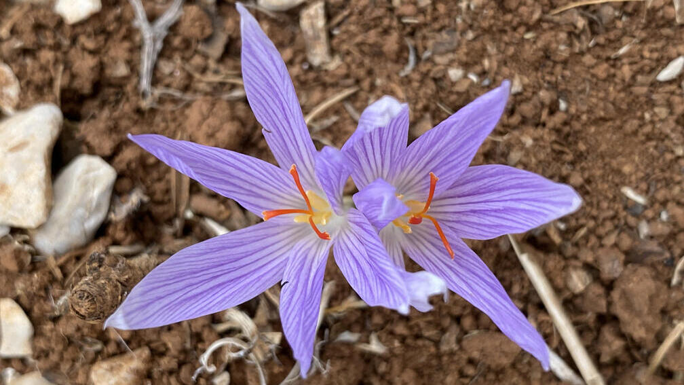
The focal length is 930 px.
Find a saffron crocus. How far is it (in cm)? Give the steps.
Location: (452, 201)
Edges: (372, 104), (546, 367)
Apparent size = √((546 - 372)² + (367 - 104)²) = 315 px
Physical size ≈ 5.7 cm
Depth = focal length × physical size / apparent size = 930 × 5.7 / 315 = 16.8 cm
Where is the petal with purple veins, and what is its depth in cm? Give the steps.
Location: (209, 276)
Edges: (104, 325), (310, 231)
Apparent size = √((310 - 104)² + (325 - 231)²) = 226 px
Physical size ≈ 4.1 cm
Depth = focal length × physical size / apparent size = 930 × 4.1 / 226 = 16.9 cm
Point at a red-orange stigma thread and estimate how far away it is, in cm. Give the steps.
Location: (423, 215)
Edges: (429, 173), (452, 259)
Apparent size = √((452 - 429)² + (259 - 173)²) = 89 px
Physical size ≈ 1.6 cm
Depth = focal length × physical size / apparent size = 930 × 1.6 / 89 = 16.7 cm
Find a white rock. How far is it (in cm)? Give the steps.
Location: (77, 206)
Edges: (50, 254), (102, 159)
Apparent size = √((102 - 50)² + (254 - 159)²) = 108 px
Physical size ≈ 2.3 cm
Depth = focal length × physical size / apparent size = 930 × 2.3 / 108 = 19.8 cm
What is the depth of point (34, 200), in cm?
19.6
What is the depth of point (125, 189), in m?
0.206
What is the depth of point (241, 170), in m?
0.171
